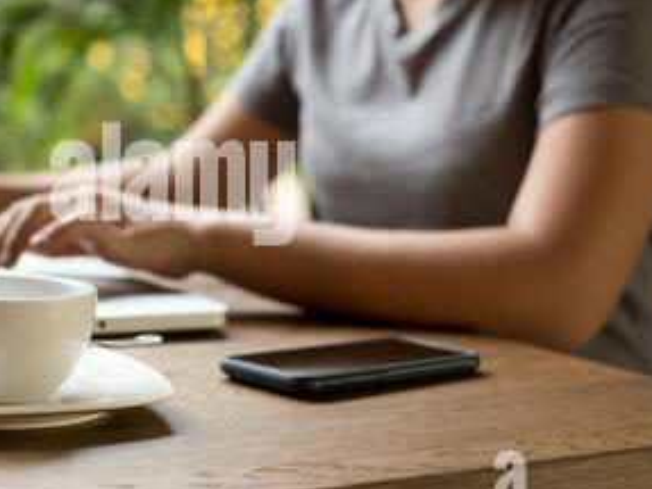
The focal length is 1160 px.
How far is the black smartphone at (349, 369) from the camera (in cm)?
70.4
